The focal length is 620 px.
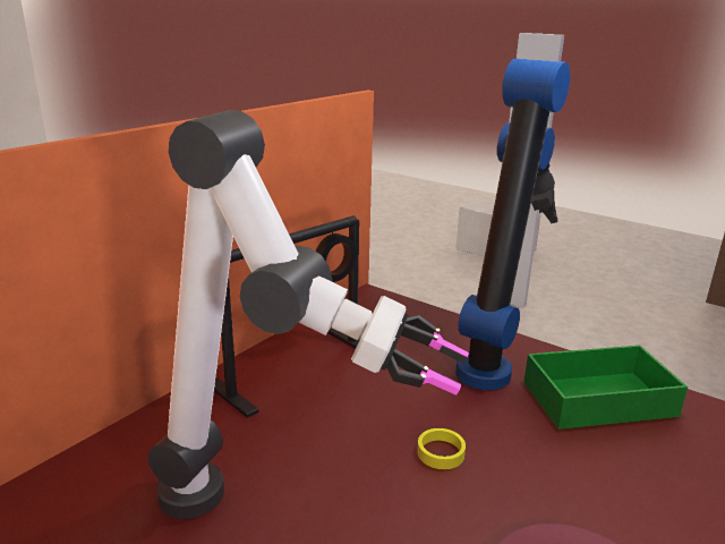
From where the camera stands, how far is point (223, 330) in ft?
4.168

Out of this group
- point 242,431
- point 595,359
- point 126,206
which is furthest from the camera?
point 595,359

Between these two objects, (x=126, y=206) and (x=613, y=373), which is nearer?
(x=126, y=206)

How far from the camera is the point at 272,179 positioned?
57.54 inches

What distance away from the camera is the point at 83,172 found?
1077 mm

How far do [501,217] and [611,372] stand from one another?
480mm

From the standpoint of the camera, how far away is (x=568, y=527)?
1.017 meters

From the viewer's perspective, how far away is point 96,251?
3.729 feet

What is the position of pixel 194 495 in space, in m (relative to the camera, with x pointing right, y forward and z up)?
(-0.281, 1.041, -0.374)

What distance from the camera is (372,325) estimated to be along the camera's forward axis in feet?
2.513

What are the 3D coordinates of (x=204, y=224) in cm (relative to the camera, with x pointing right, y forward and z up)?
(-20.7, 81.7, 6.2)

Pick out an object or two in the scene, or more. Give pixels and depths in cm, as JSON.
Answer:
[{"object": "bin", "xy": [603, 379], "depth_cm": 144.9}]

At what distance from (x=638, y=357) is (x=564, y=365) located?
181mm

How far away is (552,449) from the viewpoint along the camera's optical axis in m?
1.222

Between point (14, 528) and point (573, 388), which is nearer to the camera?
point (14, 528)

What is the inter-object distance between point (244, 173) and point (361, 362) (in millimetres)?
274

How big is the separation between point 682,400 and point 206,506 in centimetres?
97.9

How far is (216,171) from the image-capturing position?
0.760m
